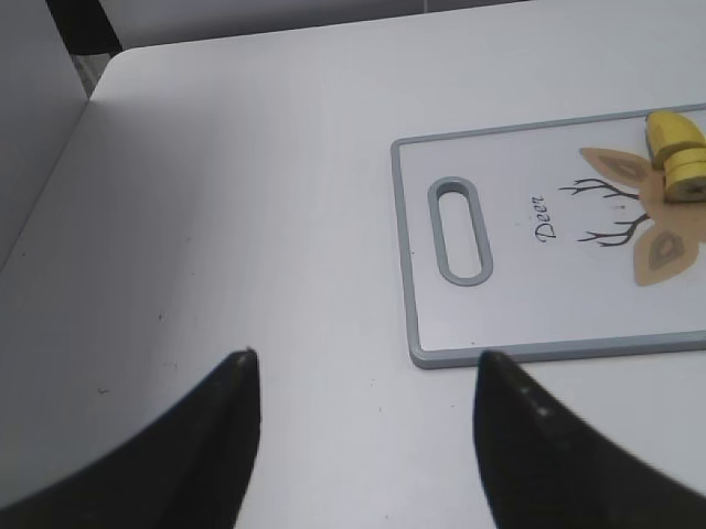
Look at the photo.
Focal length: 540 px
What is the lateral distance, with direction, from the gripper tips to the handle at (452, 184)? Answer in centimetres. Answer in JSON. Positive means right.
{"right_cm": 7.7}
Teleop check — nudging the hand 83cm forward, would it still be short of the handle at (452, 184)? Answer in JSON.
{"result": false}
